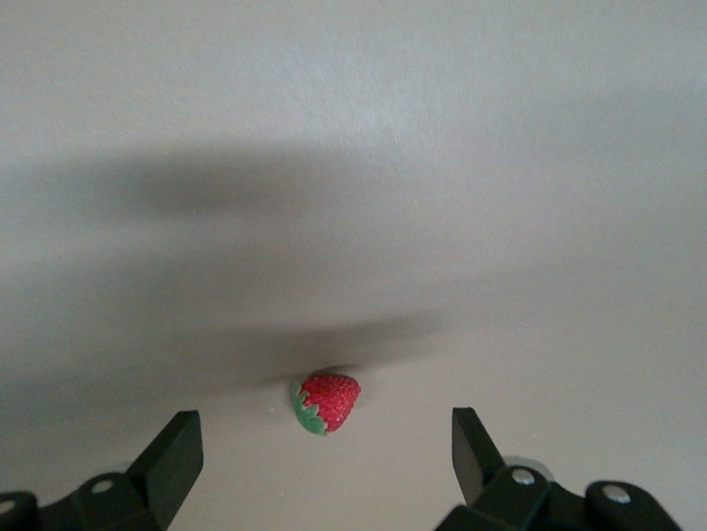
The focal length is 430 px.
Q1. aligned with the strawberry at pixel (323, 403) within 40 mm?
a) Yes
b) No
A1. a

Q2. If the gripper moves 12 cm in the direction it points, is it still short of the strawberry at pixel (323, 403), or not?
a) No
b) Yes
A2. a

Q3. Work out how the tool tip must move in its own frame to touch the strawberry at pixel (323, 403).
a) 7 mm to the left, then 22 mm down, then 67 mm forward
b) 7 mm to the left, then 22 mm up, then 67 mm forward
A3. a

